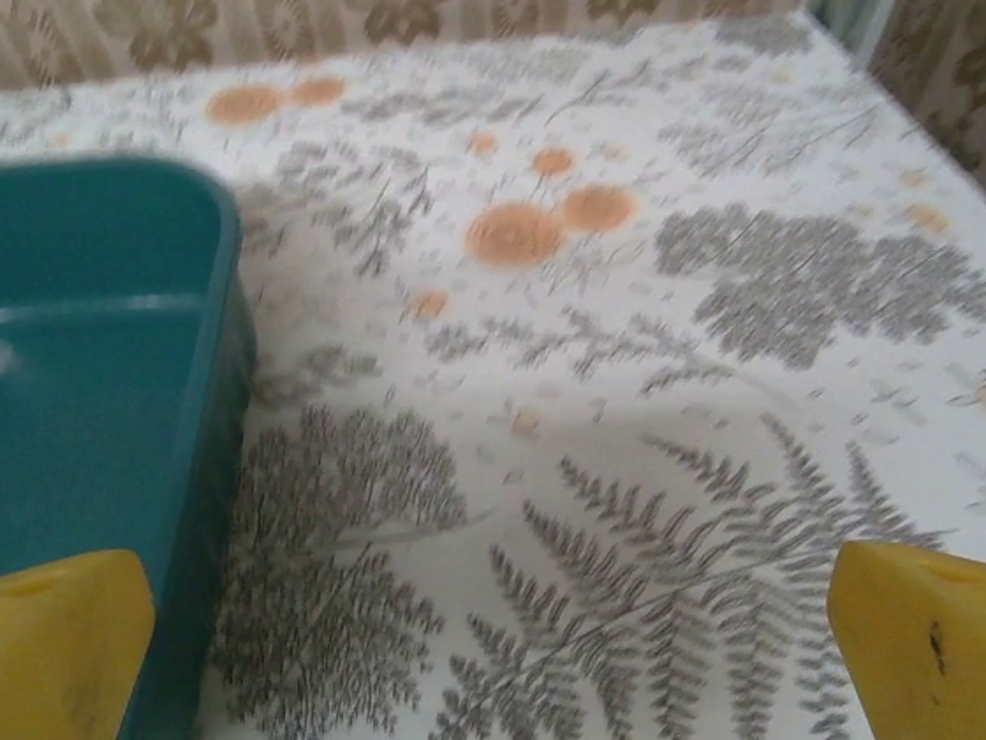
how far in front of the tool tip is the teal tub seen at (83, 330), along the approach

0.170 m

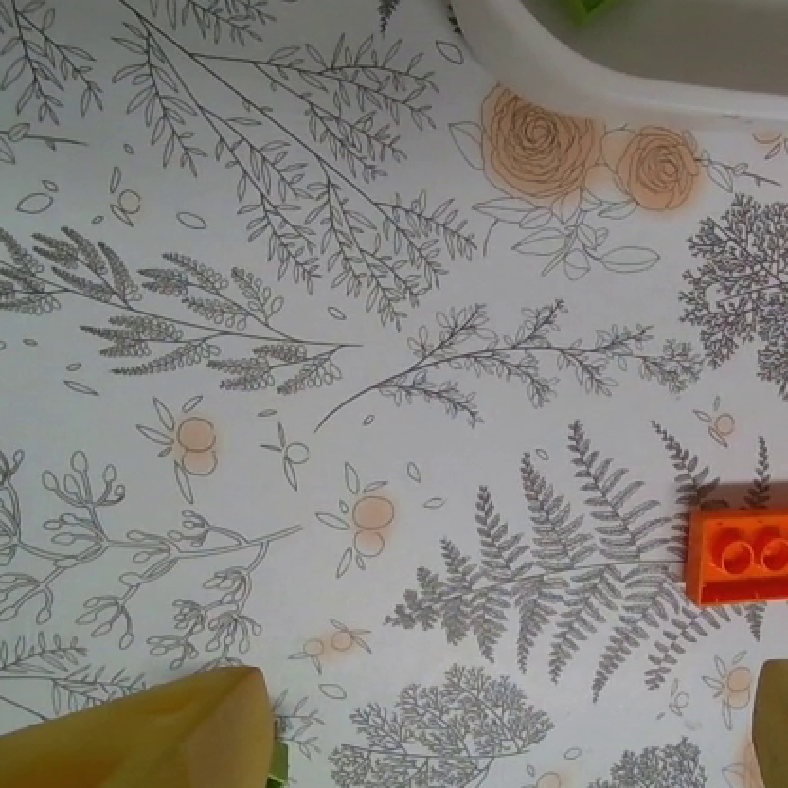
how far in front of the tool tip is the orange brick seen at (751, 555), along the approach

0.144 m

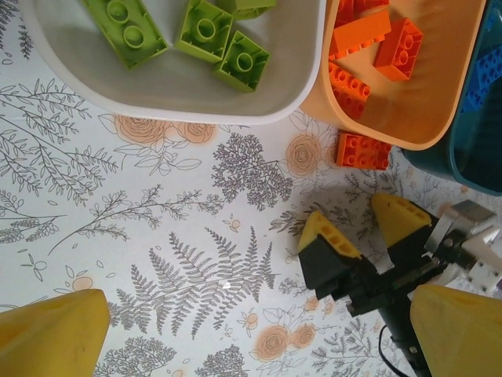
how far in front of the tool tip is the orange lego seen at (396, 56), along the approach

0.252 m

